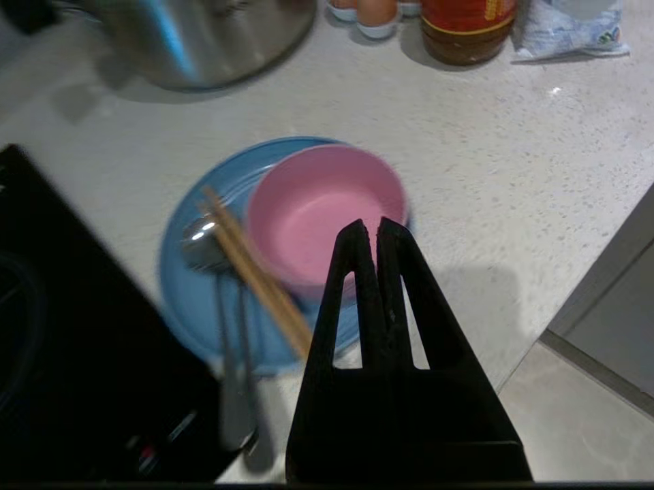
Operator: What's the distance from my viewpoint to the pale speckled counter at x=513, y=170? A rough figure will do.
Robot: approximately 34 centimeters
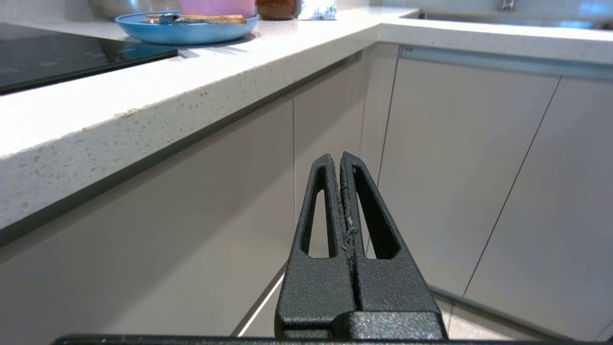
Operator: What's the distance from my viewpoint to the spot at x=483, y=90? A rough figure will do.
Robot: approximately 67 centimeters
